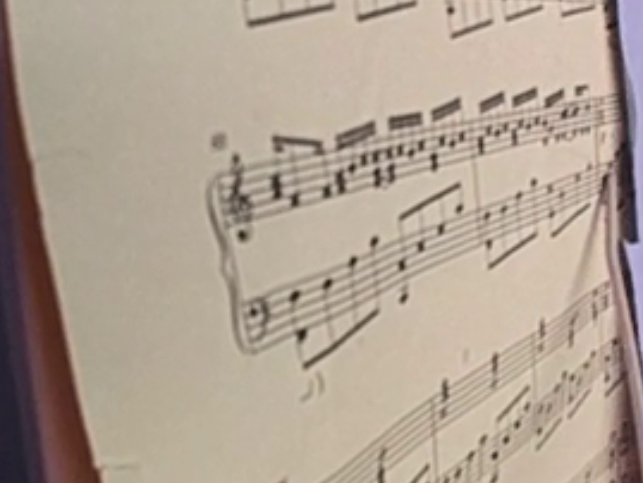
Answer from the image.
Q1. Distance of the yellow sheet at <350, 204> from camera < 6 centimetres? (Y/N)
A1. N

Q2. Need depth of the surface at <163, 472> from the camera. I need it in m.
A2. Looks like 0.092 metres.

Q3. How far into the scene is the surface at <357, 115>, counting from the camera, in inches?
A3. Looks like 4.7 inches.

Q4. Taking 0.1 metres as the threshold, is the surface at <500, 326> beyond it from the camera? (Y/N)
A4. Y

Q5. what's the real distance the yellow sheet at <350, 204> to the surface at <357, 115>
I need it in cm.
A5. It comes to 1.3 centimetres.

